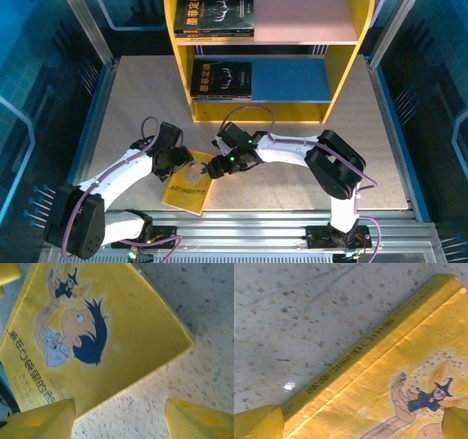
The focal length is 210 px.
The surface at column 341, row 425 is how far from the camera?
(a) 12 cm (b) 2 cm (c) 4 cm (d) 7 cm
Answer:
a
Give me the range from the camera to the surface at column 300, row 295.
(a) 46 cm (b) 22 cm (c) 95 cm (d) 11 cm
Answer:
d
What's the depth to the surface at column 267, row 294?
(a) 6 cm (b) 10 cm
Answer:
b
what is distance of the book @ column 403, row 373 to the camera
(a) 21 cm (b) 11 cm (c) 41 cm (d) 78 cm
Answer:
b
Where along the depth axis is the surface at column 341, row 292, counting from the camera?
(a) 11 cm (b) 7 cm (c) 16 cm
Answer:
a
